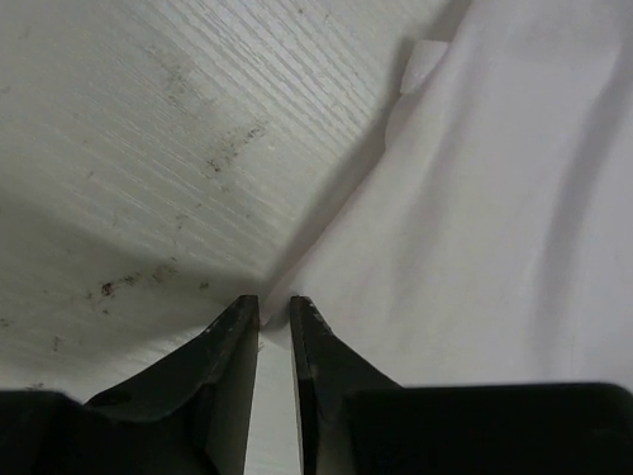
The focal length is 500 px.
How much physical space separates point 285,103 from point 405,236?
66mm

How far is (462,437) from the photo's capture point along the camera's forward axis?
31 mm

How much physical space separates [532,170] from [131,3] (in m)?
0.153

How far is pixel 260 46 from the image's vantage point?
125mm

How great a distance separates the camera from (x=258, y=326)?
0.152 metres

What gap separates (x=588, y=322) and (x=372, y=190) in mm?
168

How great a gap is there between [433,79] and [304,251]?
0.066 meters

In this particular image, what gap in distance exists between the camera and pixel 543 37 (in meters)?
0.173

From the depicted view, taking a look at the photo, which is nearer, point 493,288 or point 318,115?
point 318,115

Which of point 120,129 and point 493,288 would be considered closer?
point 120,129

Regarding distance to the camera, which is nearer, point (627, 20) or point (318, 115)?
point (318, 115)

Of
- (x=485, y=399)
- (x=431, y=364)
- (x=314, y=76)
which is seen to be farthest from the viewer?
(x=431, y=364)

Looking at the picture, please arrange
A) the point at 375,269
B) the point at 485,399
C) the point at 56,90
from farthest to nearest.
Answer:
the point at 375,269, the point at 56,90, the point at 485,399

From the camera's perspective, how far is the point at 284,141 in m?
0.138

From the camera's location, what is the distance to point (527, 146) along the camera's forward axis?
0.618 ft

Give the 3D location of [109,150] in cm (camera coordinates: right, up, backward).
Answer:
(-4.9, 2.1, -11.5)

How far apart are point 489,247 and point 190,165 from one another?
4.92 inches

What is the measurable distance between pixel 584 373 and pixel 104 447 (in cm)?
29.7

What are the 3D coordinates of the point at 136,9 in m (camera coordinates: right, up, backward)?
(-0.040, 0.051, -0.108)

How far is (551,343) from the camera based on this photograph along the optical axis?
24.9 cm

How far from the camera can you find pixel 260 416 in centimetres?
16.9

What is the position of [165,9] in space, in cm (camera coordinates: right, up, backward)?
(-3.4, 5.2, -11.1)

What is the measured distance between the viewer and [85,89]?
10.8cm
